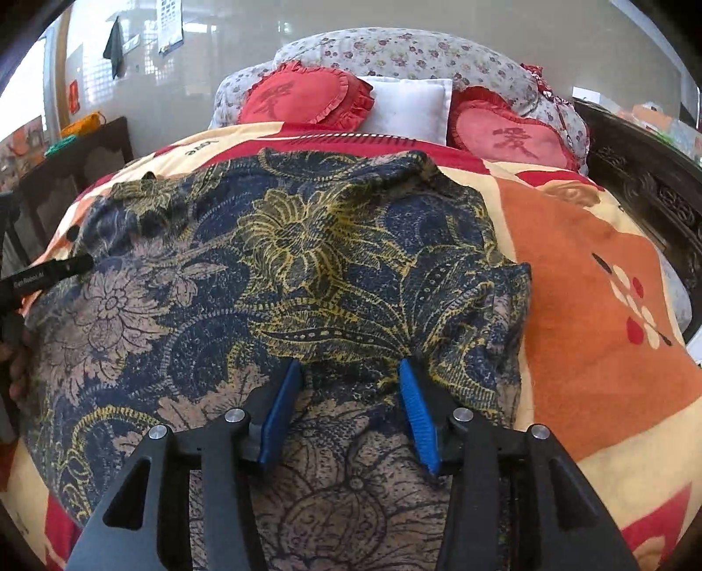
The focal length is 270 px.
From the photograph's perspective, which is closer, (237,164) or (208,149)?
(237,164)

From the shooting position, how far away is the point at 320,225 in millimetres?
132

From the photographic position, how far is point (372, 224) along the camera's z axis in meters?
0.139

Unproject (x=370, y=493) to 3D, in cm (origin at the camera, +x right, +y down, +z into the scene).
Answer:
(0.6, 7.5, 8.2)

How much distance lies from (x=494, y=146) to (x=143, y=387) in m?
0.776

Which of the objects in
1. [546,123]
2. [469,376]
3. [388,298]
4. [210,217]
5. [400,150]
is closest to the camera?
[469,376]

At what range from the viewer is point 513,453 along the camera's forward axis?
0.058 m

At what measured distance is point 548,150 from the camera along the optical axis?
1.644ft

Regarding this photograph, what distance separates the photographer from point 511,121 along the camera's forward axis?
55.4cm

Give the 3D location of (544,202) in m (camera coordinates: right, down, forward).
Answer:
(0.180, -0.087, 0.196)

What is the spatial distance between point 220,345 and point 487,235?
6.16 inches

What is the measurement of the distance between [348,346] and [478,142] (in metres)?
0.706

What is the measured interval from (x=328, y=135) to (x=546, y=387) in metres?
0.357

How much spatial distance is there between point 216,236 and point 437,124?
0.660m

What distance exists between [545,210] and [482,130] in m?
0.552

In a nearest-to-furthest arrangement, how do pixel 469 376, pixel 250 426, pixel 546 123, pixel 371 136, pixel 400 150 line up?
pixel 250 426 → pixel 469 376 → pixel 400 150 → pixel 371 136 → pixel 546 123

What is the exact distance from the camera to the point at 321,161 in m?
0.171

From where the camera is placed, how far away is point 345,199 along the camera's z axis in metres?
0.136

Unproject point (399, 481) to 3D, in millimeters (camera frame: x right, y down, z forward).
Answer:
(17, 70, 84)

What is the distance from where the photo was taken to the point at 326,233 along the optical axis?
5.13 inches

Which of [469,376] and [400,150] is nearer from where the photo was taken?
[469,376]

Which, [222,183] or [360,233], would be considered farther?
[222,183]

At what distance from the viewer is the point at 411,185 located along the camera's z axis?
15.3 cm
